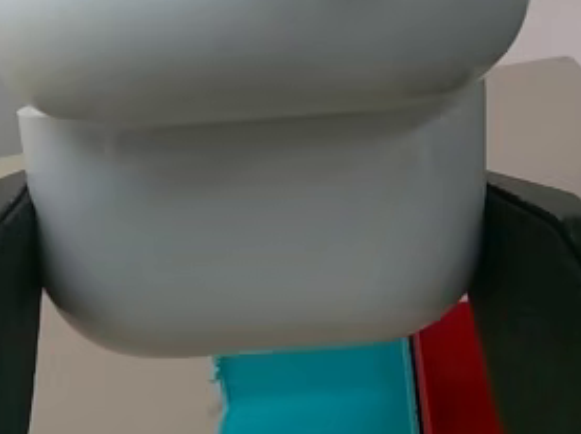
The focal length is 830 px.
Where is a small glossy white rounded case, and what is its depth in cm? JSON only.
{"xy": [244, 70], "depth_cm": 7.1}
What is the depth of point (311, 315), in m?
0.086
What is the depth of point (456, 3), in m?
0.070
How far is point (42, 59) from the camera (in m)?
0.073
